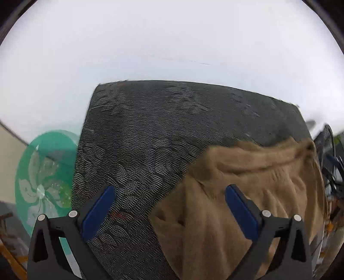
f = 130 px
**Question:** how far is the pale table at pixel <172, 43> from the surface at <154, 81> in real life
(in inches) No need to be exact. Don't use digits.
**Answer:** four inches

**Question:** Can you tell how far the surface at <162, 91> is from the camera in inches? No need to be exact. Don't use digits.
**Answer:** eleven inches

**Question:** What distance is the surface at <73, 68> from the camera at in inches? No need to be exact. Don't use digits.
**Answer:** eight inches

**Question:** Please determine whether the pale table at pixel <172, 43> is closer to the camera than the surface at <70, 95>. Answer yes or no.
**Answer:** yes

